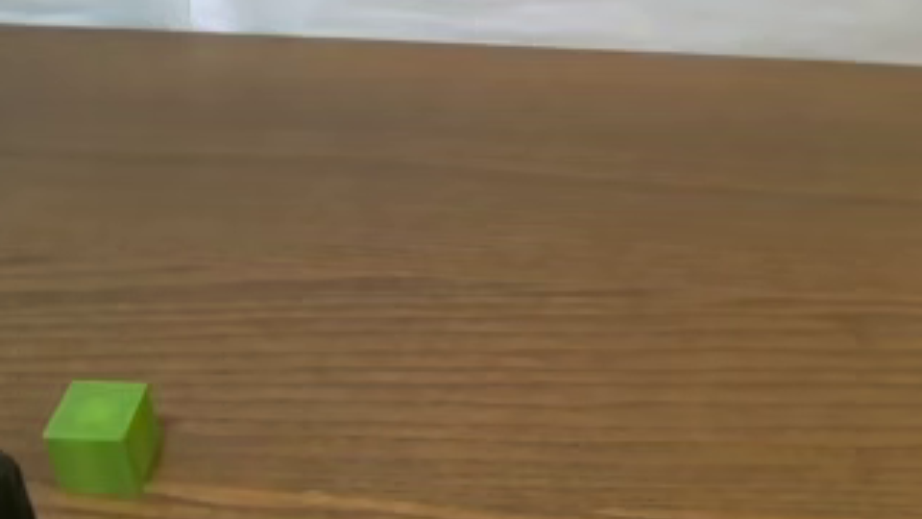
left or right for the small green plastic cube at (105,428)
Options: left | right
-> left
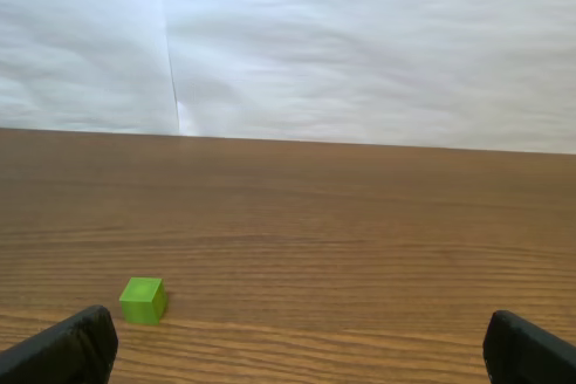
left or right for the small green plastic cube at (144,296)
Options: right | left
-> left
